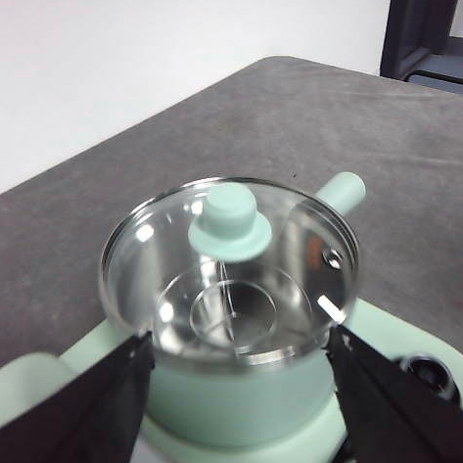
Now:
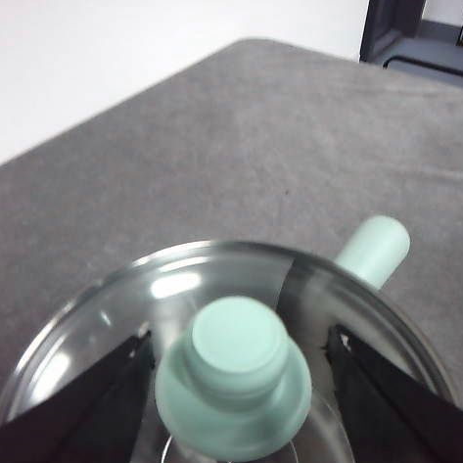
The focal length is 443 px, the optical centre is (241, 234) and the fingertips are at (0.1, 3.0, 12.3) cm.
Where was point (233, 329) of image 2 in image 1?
[228, 195]
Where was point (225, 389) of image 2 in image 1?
[222, 221]
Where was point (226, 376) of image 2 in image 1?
[222, 211]
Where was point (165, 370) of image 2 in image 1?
[193, 225]
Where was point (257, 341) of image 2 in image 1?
[241, 200]
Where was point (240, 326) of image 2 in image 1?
[232, 194]
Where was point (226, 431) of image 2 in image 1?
[224, 247]
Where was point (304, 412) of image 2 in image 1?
[267, 244]
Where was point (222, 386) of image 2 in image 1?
[221, 219]
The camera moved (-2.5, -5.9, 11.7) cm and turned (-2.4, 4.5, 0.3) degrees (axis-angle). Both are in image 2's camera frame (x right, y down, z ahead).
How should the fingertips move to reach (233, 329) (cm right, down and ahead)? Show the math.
Same point in image 1: (228, 195)
Lens distortion: small
Corrected for the turn = (228, 195) rotated by (2.4, -4.5, -0.3) degrees = (193, 176)
Disparity in y = 176 − 329 = -153 px
Pixels from centre = 176 − 234 = -58 px
Depth = (focal length × move down − pixels from centre × move ahead) ÷ disparity = (443 × (-5.9) − (-58) × 11.7) ÷ (-153) = (-2613.7 − (-678.6)) ÷ (-153) = -1935.1 ÷ (-153) = 12.6 cm
Right of the camera = (x − centre x) × depth ÷ focal length = (233 − 241) × 12.6 ÷ 443 = -0.2 cm
Down from the camera = (y − centre y) × depth ÷ focal length = (329 − 234) × 12.6 ÷ 443 = 2.7 cm
Offset = (right, down, depth) − fingertips = (-0.2, 2.7, 12.6) − (0.1, 3.0, 12.3) = (-0.3, -0.3, 0.3) cm
Would closing now pinch that exact spot? yes
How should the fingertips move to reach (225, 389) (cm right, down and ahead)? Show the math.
Same point in image 1: (222, 221)
Lens distortion: small
Corrected for the turn = (222, 221) rotated by (2.4, -4.5, -0.3) degrees = (187, 202)
Disparity in y = 202 − 389 = -187 px
Pixels from centre = 202 − 234 = -32 px
Depth = (focal length × move down − pixels from centre × move ahead) ÷ disparity = (443 × (-5.9) − (-32) × 11.7) ÷ (-187) = (-2613.7 − (-374.4)) ÷ (-187) = -2239.3 ÷ (-187) = 12.0 cm
Right of the camera = (x − centre x) × depth ÷ focal length = (225 − 241) × 12.0 ÷ 443 = -0.4 cm
Down from the camera = (y − centre y) × depth ÷ focal length = (389 − 234) × 12.0 ÷ 443 = 4.2 cm
Offset = (right, down, depth) − fingertips = (-0.4, 4.2, 12.0) − (0.1, 3.0, 12.3) = (-0.5, 1.2, -0.3) cm
Would closing now pinch that exact spot? maybe
